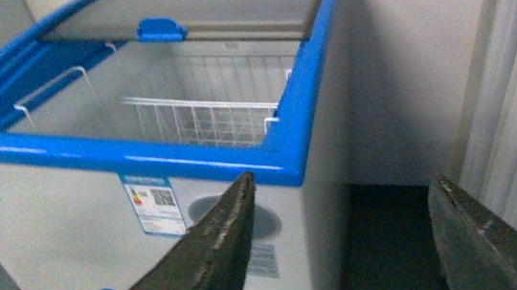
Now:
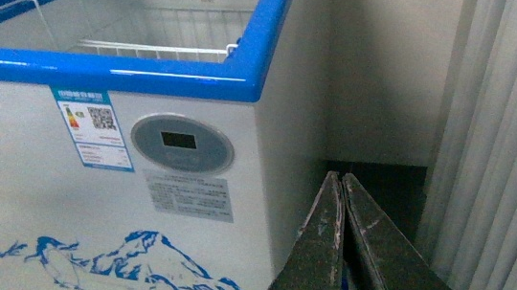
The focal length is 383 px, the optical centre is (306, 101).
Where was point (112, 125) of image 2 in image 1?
[171, 203]
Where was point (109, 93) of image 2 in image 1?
[169, 178]
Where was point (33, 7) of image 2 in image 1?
[80, 75]
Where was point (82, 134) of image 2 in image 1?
[145, 209]
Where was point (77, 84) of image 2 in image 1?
[141, 171]
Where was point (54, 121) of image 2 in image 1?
[120, 199]
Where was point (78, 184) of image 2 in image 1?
[139, 248]
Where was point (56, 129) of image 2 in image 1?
[122, 205]
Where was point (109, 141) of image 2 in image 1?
[169, 214]
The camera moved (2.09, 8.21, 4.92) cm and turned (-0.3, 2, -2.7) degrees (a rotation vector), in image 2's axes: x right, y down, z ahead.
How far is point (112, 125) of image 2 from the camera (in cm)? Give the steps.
Match in image 1: (171, 203)
Lens distortion: small
Without the rotation = (171, 203) rotated by (0.3, -2, 2.7) degrees = (151, 195)
Parallax in y = 195 − 125 = 70 px
Pixels from centre = 195 − 101 = 94 px
Depth = (focal length × move down − pixels from centre × move ahead) / parallax = (383 × 8.21 − 94 × 4.92) / 70 = (3144.43 − 462.48) / 70 = 2681.95 / 70 = 38.3 cm
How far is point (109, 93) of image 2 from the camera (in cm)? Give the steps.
Match in image 1: (169, 178)
Lens distortion: small
Without the rotation = (169, 178) rotated by (0.3, -2, 2.7) degrees = (150, 170)
Parallax in y = 170 − 93 = 77 px
Pixels from centre = 170 − 101 = 69 px
Depth = (focal length × move down − pixels from centre × move ahead) / parallax = (383 × 8.21 − 69 × 4.92) / 77 = (3144.43 − 339.48) / 77 = 2804.95 / 77 = 36.4 cm
